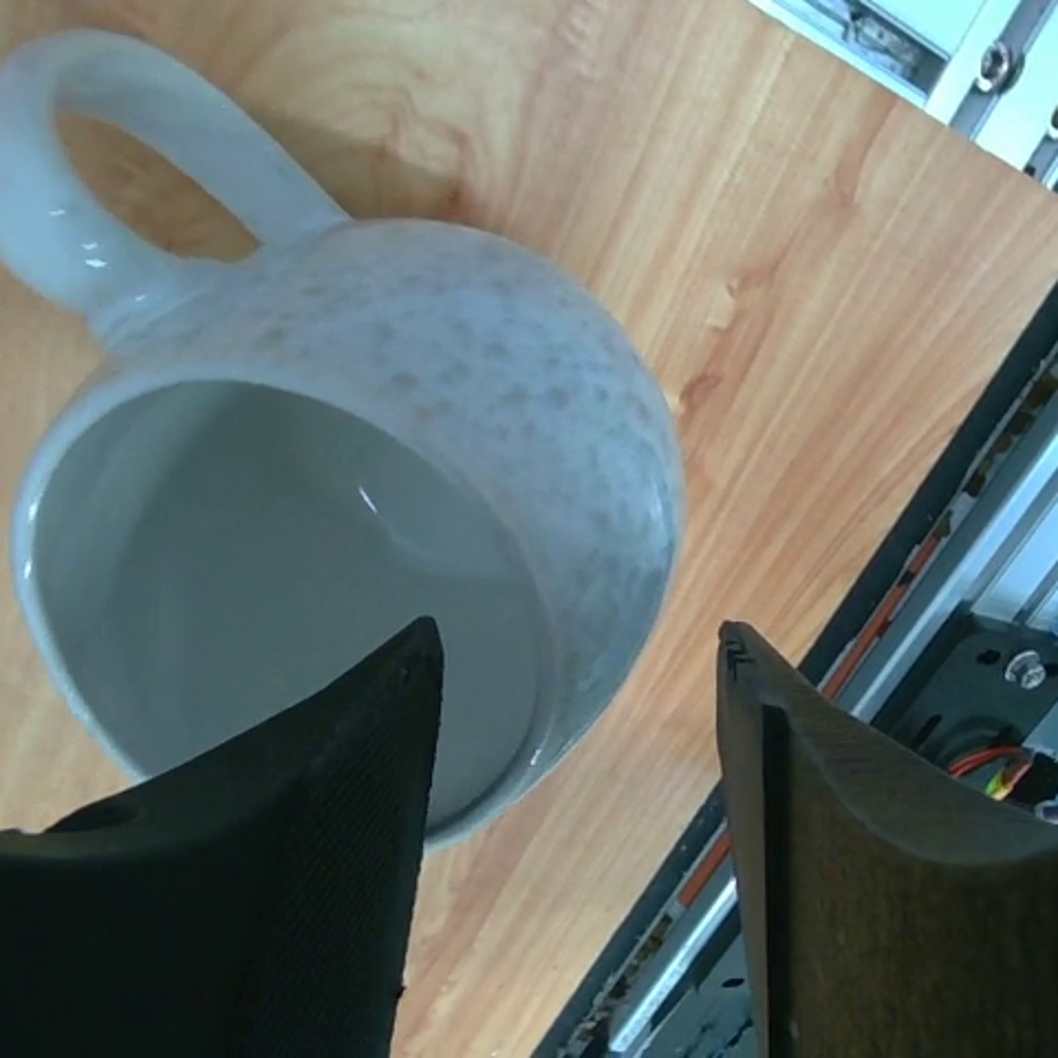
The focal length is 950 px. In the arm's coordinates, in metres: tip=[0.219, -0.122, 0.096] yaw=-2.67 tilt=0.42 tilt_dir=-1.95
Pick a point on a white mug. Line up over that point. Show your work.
White mug: at (360, 450)
Going straight down, the gripper lands at: (583, 648)
Gap right in the picture ≈ -0.026 m
Gap up in the picture ≈ 0.003 m
Picture right, in the arm's axes = (cos(yaw), sin(yaw)) = (cos(-2.67), sin(-2.67)) = (-0.891, -0.454)
Picture up, in the arm's axes = (-sin(yaw), cos(yaw)) = (0.454, -0.891)
Move = gap right · picture right + gap up · picture up = -0.026 · (-0.891, -0.454) + 0.003 · (0.454, -0.891) = (0.025, 0.009) m
New position = tip + move = (0.219, -0.122) + (0.025, 0.009) = (0.244, -0.113) m
Distance to move = √(0.025² + 0.009²) = 0.027 m
Already lined up (within 0.02 m)? 0.027 ≥ 0.02, so no
